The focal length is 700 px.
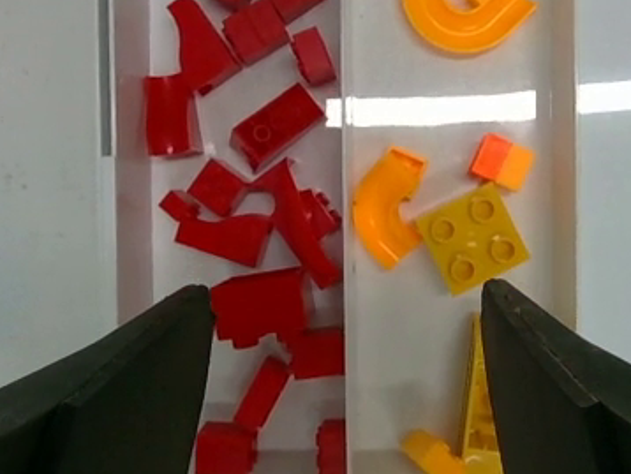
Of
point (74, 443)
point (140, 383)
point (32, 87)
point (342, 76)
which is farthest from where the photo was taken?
point (32, 87)

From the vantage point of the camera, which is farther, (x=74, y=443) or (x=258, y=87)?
(x=258, y=87)

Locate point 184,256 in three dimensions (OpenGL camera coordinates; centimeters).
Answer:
(-5.1, -0.7, -27.8)

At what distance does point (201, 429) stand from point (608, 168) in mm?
185

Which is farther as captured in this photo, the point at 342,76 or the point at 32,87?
the point at 32,87

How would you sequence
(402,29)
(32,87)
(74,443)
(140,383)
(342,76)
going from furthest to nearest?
(32,87) → (402,29) → (342,76) → (140,383) → (74,443)

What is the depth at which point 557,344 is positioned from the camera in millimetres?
102

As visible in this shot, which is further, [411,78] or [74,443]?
[411,78]

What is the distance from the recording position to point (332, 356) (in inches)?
10.18

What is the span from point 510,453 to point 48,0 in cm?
25.6

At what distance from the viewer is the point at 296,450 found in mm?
278

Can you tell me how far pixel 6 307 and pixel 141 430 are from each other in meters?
0.217

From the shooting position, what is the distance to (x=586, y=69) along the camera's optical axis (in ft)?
0.844

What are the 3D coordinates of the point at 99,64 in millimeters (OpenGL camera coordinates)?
(-74, 59, -242)

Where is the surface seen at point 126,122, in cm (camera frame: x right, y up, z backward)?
(-6.7, 4.1, -25.0)

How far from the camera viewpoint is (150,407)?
110 millimetres

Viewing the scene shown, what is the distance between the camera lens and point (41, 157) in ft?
0.958

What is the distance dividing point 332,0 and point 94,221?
13.1 cm

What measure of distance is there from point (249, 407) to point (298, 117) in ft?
0.361

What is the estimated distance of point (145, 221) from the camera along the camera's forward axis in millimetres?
272

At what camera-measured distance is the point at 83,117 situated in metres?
0.288

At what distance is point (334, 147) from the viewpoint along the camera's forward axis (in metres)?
0.269

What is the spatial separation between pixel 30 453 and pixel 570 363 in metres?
0.067
